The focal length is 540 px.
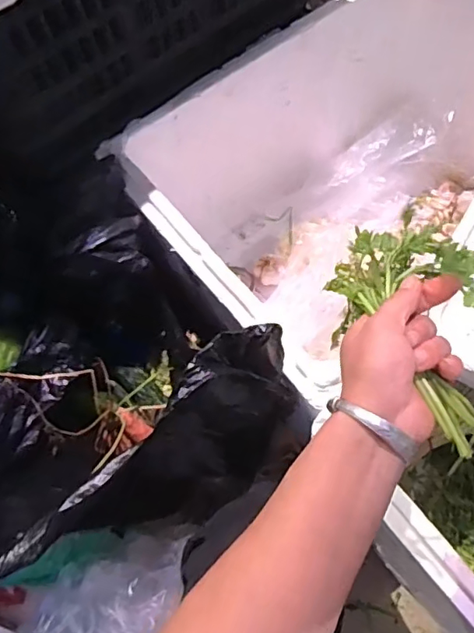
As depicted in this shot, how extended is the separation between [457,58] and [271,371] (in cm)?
60.5

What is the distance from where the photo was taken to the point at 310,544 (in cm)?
28.0

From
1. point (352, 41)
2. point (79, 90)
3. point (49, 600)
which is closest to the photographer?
point (49, 600)

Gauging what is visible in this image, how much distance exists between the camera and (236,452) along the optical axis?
1.926ft

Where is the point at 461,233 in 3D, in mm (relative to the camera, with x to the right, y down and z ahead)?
(228, -82, 527)

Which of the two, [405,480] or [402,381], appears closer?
[402,381]

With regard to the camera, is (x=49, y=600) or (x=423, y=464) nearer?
(x=49, y=600)

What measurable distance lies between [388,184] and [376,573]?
0.613 meters

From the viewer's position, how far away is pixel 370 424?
0.955 feet

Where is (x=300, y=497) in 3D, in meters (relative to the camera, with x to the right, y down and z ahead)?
(0.036, 0.101, 0.293)

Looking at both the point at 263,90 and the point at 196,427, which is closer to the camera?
the point at 196,427

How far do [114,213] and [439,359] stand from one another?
45.4cm

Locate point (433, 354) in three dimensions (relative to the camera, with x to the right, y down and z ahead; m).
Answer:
(0.121, 0.024, 0.319)

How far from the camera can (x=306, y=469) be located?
298 millimetres

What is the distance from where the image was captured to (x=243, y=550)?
0.293 meters

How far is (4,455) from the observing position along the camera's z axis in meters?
0.551

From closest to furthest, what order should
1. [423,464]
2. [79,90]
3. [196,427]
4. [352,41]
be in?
[196,427] → [79,90] → [423,464] → [352,41]

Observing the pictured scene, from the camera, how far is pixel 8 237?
2.271ft

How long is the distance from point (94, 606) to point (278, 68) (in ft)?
2.292

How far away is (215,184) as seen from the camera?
82.2 centimetres

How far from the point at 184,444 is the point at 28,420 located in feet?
0.571

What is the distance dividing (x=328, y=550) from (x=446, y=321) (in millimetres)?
292

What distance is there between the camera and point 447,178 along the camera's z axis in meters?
0.906
